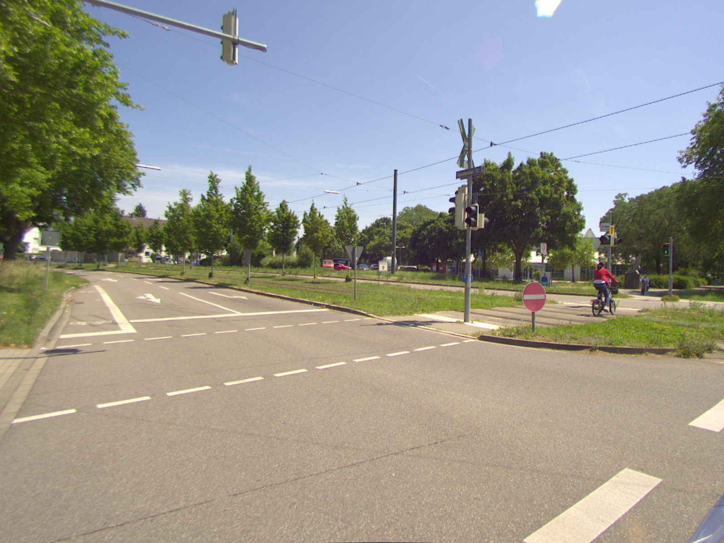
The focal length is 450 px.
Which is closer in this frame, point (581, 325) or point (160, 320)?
point (581, 325)

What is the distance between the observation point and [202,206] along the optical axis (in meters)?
32.3

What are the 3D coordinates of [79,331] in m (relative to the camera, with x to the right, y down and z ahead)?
(-6.15, 1.26, 10.12)

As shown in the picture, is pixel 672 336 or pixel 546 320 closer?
pixel 672 336

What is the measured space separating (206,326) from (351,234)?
1008 inches

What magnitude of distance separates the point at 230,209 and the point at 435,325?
62.3 ft

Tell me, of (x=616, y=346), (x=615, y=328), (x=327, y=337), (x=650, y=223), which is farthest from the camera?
(x=650, y=223)

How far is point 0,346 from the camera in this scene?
26.2ft

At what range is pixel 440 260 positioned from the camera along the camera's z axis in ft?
235

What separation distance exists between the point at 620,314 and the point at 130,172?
38.8 m

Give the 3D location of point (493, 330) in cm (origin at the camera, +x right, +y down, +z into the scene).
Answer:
(290, 124, 978)

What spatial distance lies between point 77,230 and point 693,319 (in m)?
68.3

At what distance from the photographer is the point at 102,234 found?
56.6 meters

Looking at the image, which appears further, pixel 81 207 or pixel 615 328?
pixel 81 207

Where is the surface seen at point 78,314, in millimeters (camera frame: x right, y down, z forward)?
(-8360, 1212, 13703)

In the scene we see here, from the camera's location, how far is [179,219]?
3739 cm

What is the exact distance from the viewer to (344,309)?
14683 millimetres

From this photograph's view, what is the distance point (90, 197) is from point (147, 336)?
138 ft

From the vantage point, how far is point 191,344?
339 inches

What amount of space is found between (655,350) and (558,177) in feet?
128

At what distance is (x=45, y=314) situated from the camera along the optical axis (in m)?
11.4

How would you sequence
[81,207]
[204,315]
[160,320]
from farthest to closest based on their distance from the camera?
1. [81,207]
2. [204,315]
3. [160,320]

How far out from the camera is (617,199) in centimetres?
7239
